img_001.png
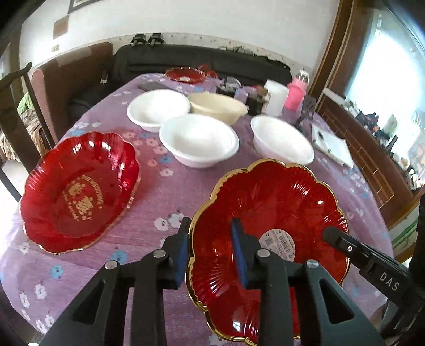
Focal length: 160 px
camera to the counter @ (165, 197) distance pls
22.4 centimeters
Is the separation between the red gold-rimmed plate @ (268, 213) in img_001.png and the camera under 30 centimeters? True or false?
true
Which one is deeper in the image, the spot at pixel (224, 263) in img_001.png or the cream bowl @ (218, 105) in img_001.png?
the cream bowl @ (218, 105) in img_001.png
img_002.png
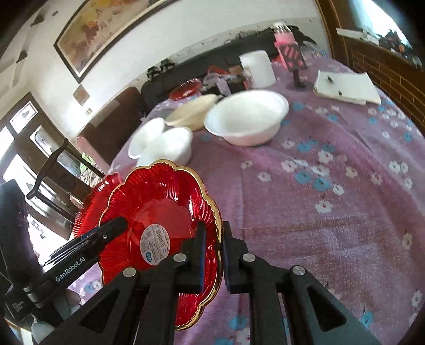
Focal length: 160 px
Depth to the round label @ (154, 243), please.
15.7 centimeters
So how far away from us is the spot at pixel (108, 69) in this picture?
139.0 centimeters
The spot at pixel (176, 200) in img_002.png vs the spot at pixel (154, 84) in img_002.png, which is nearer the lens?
the spot at pixel (176, 200) in img_002.png
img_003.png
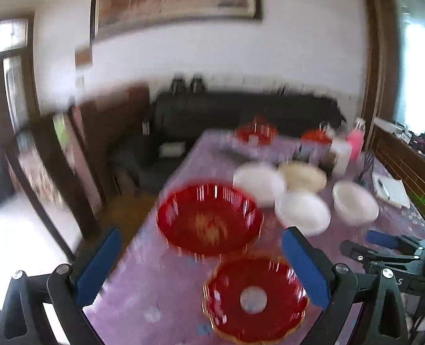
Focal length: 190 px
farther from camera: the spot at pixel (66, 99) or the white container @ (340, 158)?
the spot at pixel (66, 99)
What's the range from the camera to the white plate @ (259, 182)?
49.4 centimeters
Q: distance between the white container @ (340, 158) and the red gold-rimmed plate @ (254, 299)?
54.0 centimeters
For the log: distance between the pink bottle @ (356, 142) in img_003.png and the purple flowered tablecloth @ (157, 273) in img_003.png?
82.9 centimeters
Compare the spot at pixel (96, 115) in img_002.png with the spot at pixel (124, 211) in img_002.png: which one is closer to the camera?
the spot at pixel (124, 211) in img_002.png
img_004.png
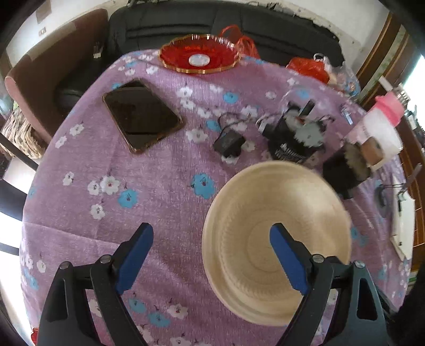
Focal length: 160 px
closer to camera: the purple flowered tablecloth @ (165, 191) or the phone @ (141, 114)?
the purple flowered tablecloth
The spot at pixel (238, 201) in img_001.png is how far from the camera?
13.8 centimeters
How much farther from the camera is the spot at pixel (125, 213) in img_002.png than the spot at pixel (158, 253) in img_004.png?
4.1 centimeters
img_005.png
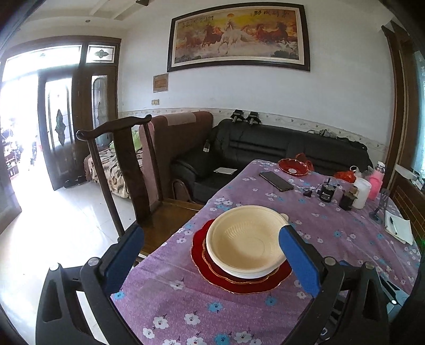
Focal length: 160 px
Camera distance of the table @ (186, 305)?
20.5 centimeters
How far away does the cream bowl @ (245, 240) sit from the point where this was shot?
29.9 centimeters
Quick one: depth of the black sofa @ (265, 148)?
159.1 centimeters
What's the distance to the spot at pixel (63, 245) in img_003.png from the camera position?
47.3 centimeters
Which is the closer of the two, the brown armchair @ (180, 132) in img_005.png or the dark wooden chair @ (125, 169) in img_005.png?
the dark wooden chair
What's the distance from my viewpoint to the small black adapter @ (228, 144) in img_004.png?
18.2 centimeters
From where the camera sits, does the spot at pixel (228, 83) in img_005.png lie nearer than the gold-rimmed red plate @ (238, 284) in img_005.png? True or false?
false
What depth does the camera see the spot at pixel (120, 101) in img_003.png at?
132.3 centimeters
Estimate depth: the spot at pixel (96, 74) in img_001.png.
101.1 centimeters
